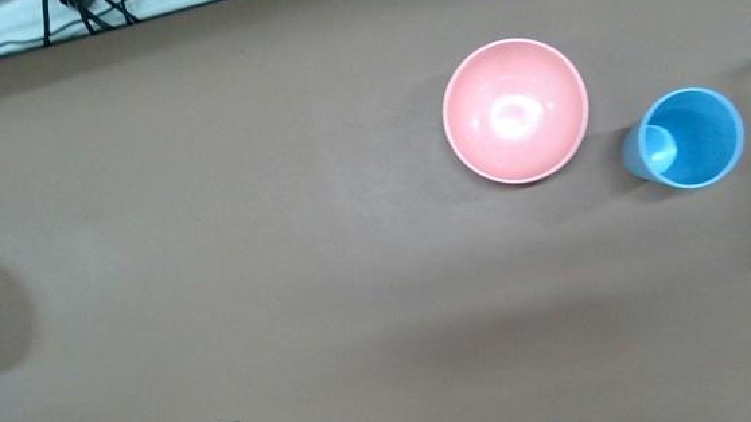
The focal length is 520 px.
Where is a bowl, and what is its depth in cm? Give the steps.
Location: (516, 104)
Edges: (516, 38), (516, 183)
Apparent size = 183 - 38 = 145 px
Physical size ≈ 13.6 cm
Depth = focal length × physical size / apparent size = 520 × 13.6 / 145 = 48.8 cm
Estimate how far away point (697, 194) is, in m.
0.54
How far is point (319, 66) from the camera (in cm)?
55.5
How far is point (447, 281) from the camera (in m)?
0.56
